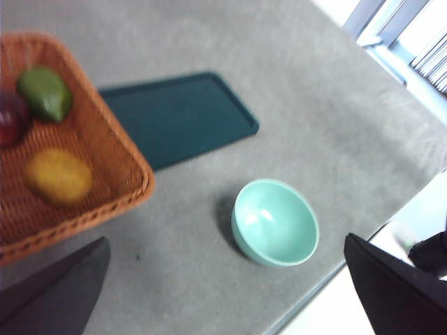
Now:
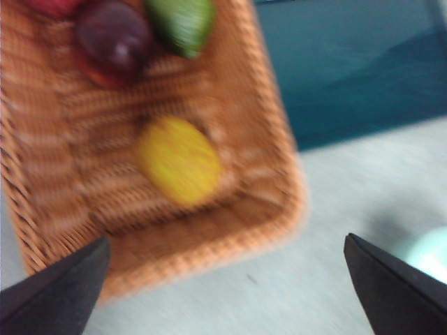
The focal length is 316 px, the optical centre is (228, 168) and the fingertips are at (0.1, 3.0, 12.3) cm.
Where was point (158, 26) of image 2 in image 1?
[33, 105]
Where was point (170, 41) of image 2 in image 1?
[42, 112]
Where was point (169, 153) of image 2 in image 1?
[50, 165]
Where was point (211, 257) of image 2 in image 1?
[92, 220]
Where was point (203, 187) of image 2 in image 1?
[80, 185]
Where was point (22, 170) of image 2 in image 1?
out of view
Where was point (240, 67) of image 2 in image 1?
[93, 118]
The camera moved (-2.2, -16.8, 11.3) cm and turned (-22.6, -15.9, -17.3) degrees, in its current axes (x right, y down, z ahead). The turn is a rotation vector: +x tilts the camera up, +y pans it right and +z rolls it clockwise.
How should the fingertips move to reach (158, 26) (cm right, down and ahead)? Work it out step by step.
In image 1: (33, 105)
Lens distortion: small
Without the rotation = (33, 105) rotated by (22.6, 15.9, 17.3) degrees = (160, -76)
Disparity in y = -76 - 26 = -102 px
Pixels from centre = -76 - 168 = -244 px
Depth = (focal length * move down - pixels from centre * move ahead) / disparity = (316 * (-16.8) - (-244) * 11.3) / (-102) = (-5308.8 - (-2757.2)) / (-102) = -2551.6 / (-102) = 25.0 cm
Right of the camera = (x - centre x) * depth / focal length = (158 - 228) * 25.0 / 316 = -5.5 cm
Down from the camera = (y - centre y) * depth / focal length = (26 - 168) * 25.0 / 316 = -11.2 cm
Offset = (right, down, depth) - fingertips = (-5.5, -11.2, 25.0) - (0.1, 3.0, 12.3) = (-5.6, -14.2, 12.7) cm
If I closed now, would that point be between the fingertips? no
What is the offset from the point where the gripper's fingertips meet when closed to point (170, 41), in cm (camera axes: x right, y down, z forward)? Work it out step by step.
In image 1: (42, 112)
Lens distortion: small
Without the rotation = (42, 112) rotated by (22.6, 15.9, 17.3) degrees = (168, -65)
Disparity in y = -65 - 41 = -106 px
Pixels from centre = -65 - 168 = -233 px
Depth = (focal length * move down - pixels from centre * move ahead) / disparity = (316 * (-16.8) - (-233) * 11.3) / (-106) = (-5308.8 - (-2632.9)) / (-106) = -2675.9 / (-106) = 25.2 cm
Right of the camera = (x - centre x) * depth / focal length = (170 - 228) * 25.2 / 316 = -4.6 cm
Down from the camera = (y - centre y) * depth / focal length = (41 - 168) * 25.2 / 316 = -10.1 cm
Offset = (right, down, depth) - fingertips = (-4.6, -10.1, 25.2) - (0.1, 3.0, 12.3) = (-4.7, -13.1, 12.9) cm
If I closed now, would that point be between the fingertips? no
